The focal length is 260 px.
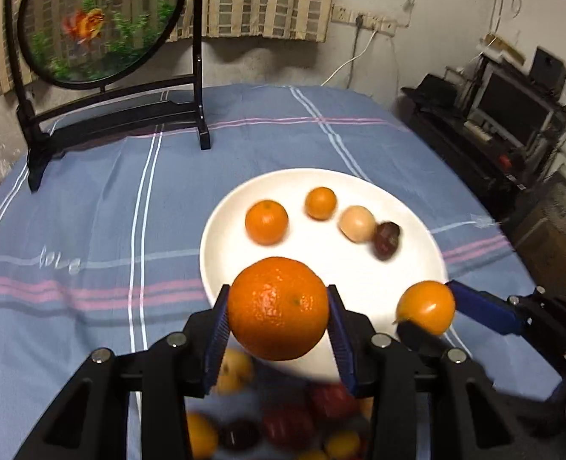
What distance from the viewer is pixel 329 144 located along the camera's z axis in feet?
1.364

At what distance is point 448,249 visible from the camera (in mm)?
296

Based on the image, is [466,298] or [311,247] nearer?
[466,298]

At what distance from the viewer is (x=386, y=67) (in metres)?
1.018

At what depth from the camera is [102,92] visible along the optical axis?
0.313 metres

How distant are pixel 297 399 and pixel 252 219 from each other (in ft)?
0.568

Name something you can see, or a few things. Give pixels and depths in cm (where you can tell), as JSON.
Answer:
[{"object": "black stand", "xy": [108, 18]}, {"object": "dark fruit", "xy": [387, 240], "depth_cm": 26.3}, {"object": "large orange mandarin", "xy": [278, 307], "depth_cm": 9.3}, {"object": "pale fruit", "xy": [358, 224], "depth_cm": 28.1}, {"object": "white plate", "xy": [227, 226], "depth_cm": 26.6}, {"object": "blue striped tablecloth", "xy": [87, 218], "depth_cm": 27.0}]

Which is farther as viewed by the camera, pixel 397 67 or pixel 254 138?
pixel 397 67

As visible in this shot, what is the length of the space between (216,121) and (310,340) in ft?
1.481

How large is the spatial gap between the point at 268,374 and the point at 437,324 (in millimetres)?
142

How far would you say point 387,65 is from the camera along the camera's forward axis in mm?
1013

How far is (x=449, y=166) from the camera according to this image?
0.903 meters

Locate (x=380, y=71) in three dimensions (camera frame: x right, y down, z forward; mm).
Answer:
(473, -758, 1030)

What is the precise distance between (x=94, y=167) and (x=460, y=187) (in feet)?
2.094

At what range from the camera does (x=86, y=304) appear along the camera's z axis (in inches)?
8.07

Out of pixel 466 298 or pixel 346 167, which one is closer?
pixel 466 298

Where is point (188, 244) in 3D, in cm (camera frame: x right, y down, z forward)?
(-10.3, 1.6, 27.1)

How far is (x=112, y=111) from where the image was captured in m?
0.355
